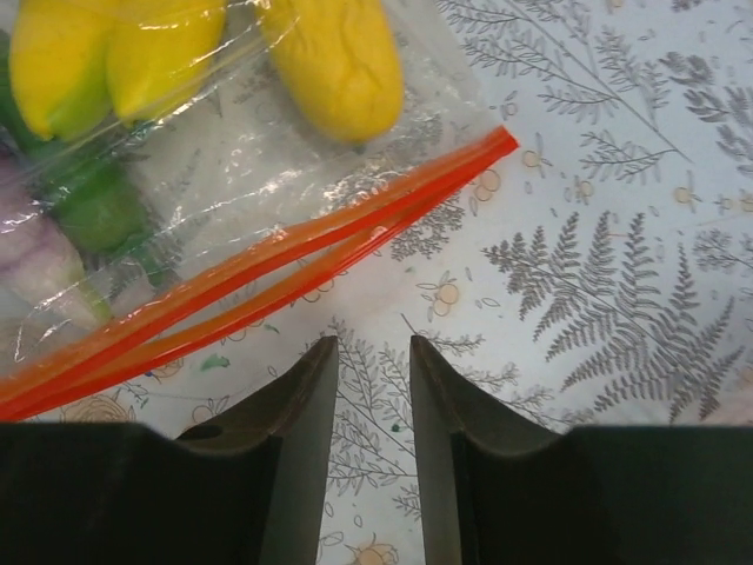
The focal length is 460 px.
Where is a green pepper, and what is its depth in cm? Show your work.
Location: (85, 188)
Endpoints: (35, 194), (100, 142)
Apparent size = sqrt((100 - 35)**2 + (194 - 142)**2) = 83 px
True size ~ 3.5 cm
Depth = focal length * true size / apparent size = 460 * 3.5 / 83 = 19.4 cm
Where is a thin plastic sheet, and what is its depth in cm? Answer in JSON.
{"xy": [179, 132], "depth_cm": 20.6}
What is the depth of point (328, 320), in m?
0.22
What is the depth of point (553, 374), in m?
0.23
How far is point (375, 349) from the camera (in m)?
0.22
